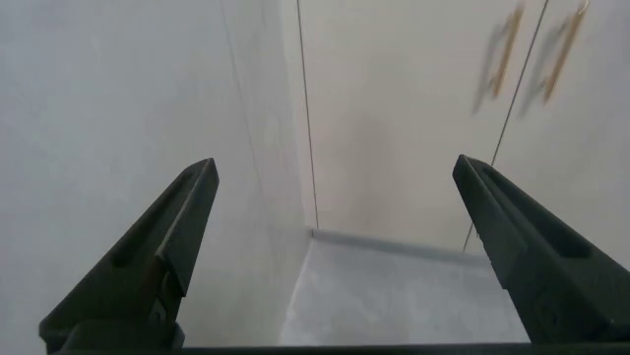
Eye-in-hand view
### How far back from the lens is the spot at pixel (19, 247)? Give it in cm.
The depth is 21.2cm.

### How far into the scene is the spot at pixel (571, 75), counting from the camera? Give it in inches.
Depth: 21.1in.

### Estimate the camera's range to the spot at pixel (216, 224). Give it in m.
Around 0.456m.

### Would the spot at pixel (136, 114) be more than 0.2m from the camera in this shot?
yes

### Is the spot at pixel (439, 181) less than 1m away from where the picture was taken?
yes

